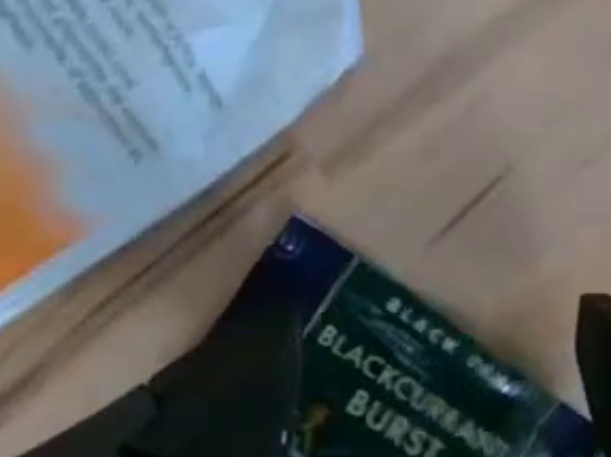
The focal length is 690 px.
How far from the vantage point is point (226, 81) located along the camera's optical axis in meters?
0.112

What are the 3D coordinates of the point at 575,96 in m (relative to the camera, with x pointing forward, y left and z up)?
(0.116, -0.048, 0.023)

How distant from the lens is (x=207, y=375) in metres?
0.078

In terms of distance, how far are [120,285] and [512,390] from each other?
66 mm

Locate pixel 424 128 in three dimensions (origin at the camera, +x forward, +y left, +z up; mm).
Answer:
(115, -20, 17)

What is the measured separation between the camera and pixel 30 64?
10.9 centimetres

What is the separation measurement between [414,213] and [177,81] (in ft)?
0.144

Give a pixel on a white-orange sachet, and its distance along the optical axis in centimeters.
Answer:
(32,54), 10.9 centimeters

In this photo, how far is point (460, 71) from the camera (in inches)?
4.51

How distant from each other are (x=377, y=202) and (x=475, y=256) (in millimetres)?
20

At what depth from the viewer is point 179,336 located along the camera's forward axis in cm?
11.5

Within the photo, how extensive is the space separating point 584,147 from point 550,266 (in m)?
0.022

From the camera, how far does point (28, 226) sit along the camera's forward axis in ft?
0.362

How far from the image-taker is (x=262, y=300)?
0.111 m

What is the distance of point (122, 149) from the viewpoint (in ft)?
0.365
